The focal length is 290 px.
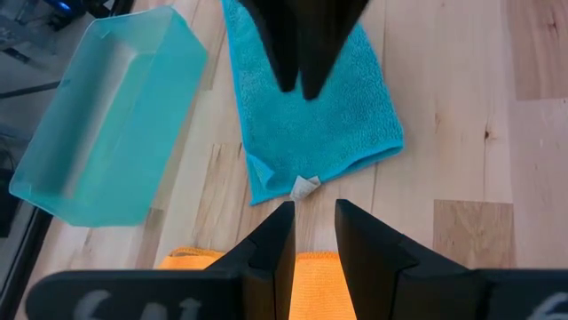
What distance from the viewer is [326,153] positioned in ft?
0.85

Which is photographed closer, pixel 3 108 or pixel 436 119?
pixel 436 119

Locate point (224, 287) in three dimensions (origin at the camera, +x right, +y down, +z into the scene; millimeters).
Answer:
(-8, 15, 35)

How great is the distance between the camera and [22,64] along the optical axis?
8.772 feet

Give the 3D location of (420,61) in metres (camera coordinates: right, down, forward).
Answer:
(0.119, -0.090, 0.253)

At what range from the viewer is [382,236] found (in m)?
0.07

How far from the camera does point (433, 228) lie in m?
0.21

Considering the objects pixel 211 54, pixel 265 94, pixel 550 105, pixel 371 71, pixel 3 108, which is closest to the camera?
pixel 550 105

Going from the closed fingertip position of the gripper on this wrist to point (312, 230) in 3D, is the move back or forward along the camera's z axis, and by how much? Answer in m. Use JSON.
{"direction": "forward", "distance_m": 0.137}

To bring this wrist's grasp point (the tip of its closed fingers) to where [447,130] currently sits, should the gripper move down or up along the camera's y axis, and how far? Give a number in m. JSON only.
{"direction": "up", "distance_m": 0.045}

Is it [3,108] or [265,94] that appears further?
[3,108]

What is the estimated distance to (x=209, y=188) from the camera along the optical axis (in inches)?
12.21

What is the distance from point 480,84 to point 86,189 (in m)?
0.48

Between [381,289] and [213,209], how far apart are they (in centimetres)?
25.3

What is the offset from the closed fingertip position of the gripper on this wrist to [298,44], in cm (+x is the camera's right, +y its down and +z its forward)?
(-0.2, -9.7, 7.9)

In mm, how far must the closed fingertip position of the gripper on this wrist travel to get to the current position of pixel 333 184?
146

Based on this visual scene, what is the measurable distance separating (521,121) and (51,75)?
10.459 ft

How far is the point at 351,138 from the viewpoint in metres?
0.25

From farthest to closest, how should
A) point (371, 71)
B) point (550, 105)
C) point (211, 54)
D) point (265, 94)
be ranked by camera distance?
1. point (211, 54)
2. point (265, 94)
3. point (371, 71)
4. point (550, 105)

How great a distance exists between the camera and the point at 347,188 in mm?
246

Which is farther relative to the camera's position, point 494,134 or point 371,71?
point 371,71

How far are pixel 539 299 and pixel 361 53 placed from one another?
27.2cm

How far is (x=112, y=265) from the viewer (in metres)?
0.34

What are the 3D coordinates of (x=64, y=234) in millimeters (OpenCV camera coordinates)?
(-308, 98, 393)

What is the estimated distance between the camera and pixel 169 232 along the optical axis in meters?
0.31

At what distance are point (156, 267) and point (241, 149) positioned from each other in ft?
0.51

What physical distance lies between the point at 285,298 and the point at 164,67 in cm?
32.1
